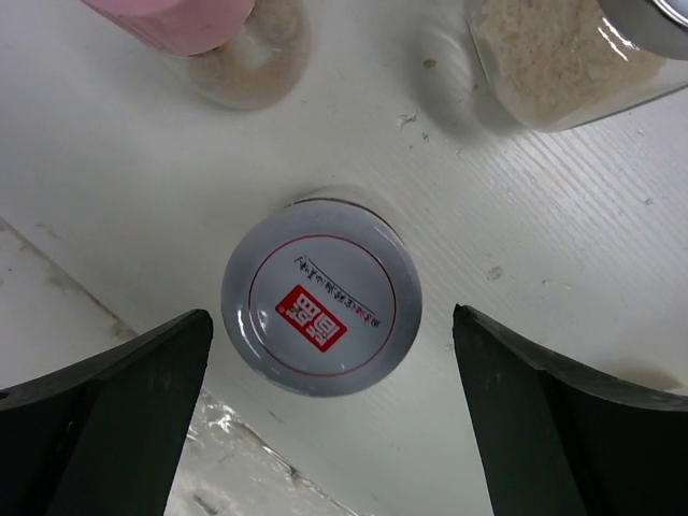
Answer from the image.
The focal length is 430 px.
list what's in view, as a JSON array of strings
["round grey lid with red square logo", "clear container with pink cap", "clear jar with silver lid and pale grains", "white tabletop", "two dark gripper fingers"]
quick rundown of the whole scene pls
Looking down at a white, slightly dirty tabletop with a grey-lidded container between two dark gripper fingers. A pink-capped clear container is at the top left and a clear jar of pale grains is at the top right, both cut off by the frame.
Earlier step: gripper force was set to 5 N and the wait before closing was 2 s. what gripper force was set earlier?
Gripper force was set to 5 N.
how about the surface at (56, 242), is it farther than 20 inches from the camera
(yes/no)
no
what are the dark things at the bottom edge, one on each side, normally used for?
Gripping and holding objects
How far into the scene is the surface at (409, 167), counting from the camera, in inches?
approximately 8.2 inches
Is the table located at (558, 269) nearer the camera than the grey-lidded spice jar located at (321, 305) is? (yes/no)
no
